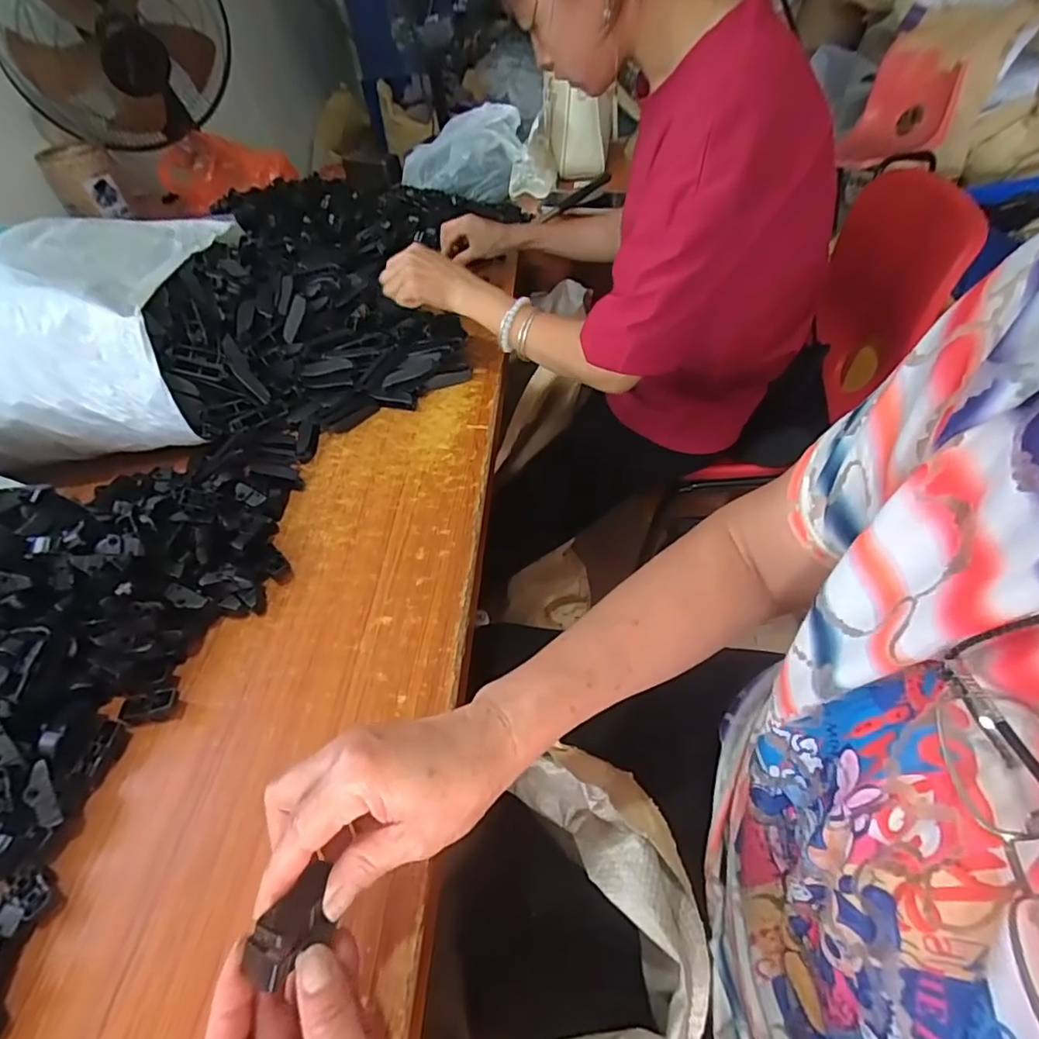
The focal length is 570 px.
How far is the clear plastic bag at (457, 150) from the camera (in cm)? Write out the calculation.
Edges: (407, 155), (521, 154)
Real size ≈ 22.3 cm
Size in pixels = √((521 - 407)² + (155 - 154)²) = 114 px
Distance = focal length · real size / size in pixels = 570 · 22.3 / 114 = 111.5 cm
